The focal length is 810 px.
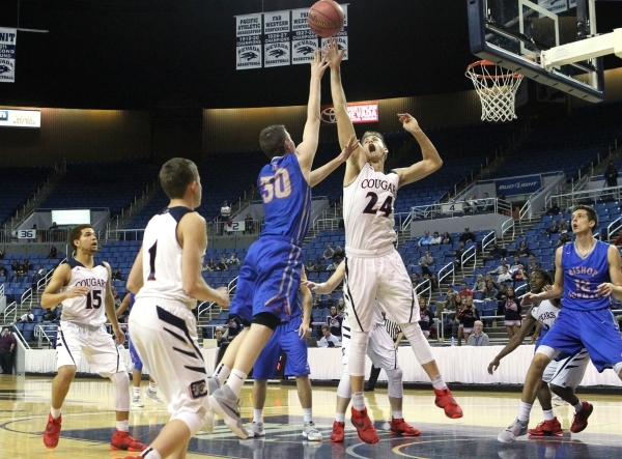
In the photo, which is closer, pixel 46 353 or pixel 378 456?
pixel 378 456

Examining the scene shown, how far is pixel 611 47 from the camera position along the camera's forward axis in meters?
9.62

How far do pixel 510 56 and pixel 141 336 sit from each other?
6.88 meters

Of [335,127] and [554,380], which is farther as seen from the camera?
[335,127]

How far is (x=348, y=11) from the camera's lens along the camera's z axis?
94.6 ft

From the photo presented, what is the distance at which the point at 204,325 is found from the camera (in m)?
24.1

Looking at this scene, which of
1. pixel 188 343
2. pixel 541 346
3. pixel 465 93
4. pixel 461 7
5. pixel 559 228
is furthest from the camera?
pixel 465 93

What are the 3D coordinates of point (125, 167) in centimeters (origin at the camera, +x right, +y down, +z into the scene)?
(-921, -310, 4031)

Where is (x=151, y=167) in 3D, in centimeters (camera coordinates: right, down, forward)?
(-777, -304, 3956)

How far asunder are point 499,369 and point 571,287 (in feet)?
29.4

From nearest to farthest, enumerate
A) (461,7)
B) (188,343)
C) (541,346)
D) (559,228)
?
(188,343) < (541,346) < (559,228) < (461,7)

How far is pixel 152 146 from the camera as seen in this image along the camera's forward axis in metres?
38.6

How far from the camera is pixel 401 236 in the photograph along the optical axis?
29.6m

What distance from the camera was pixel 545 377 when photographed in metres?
8.88

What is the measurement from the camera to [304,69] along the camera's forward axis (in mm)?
34656

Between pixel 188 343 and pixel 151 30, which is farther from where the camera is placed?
pixel 151 30

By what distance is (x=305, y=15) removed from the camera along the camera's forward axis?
25438 mm

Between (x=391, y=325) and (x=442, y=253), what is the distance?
36.9 feet

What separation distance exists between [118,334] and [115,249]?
24.7m

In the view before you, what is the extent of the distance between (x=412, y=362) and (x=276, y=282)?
463 inches

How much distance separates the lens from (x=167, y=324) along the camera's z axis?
4832 millimetres

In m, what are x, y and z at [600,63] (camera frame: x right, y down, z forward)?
(4.04, -2.31, 11.28)

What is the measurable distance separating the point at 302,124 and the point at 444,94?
7023 mm
